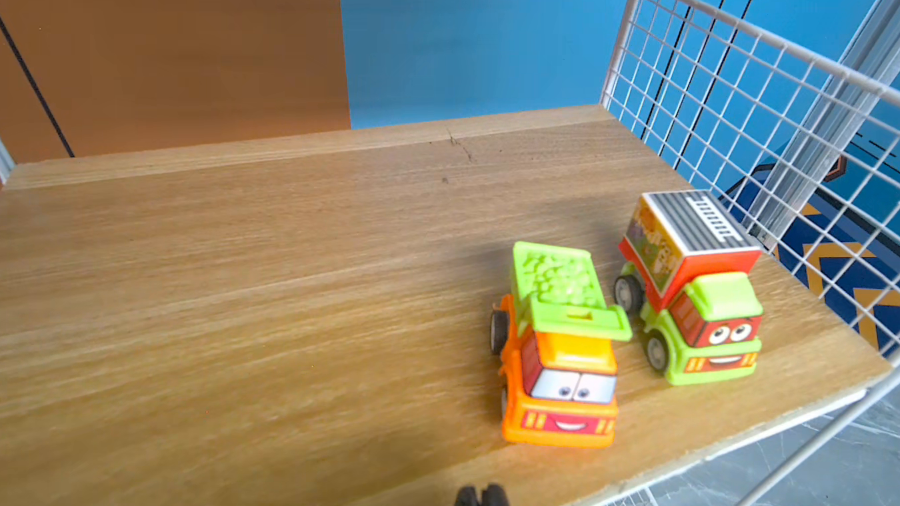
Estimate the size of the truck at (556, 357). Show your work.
Real size ≈ 5.3 cm
Opposite edges: (545, 444), (571, 248)
Size in pixels = √((571 − 545)² + (444 − 248)²) = 198 px
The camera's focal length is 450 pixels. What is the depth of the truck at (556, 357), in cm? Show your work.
Depth = focal length × real size ÷ size in pixels = 450 × 5.3 ÷ 198 = 12.0 cm
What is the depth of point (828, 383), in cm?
14.6
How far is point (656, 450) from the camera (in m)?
0.125
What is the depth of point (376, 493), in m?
0.111
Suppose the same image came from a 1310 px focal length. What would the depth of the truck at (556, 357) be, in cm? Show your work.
Depth = focal length × real size ÷ size in pixels = 1310 × 5.3 ÷ 198 = 35.1 cm
